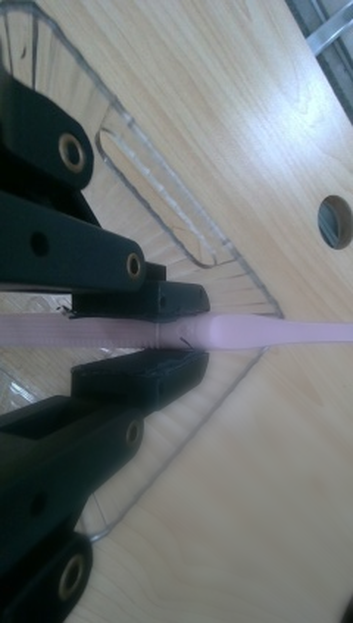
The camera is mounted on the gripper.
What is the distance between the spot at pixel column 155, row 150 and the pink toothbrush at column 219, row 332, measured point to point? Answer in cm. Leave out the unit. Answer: 16.2
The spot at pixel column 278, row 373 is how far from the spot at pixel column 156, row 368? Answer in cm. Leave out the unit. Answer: 19.4
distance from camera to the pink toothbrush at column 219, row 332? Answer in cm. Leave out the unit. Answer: 9.9
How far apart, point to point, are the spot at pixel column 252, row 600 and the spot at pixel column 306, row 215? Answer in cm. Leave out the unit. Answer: 31.1
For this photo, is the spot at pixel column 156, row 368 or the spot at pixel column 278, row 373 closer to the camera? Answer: spot at pixel column 156, row 368
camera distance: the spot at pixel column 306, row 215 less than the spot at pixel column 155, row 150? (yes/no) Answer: No
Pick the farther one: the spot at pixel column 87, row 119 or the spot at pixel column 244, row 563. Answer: spot at pixel column 244, row 563
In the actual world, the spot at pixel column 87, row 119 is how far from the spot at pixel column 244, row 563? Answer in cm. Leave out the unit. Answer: 33.0
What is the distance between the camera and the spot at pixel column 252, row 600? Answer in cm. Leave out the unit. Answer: 24.5
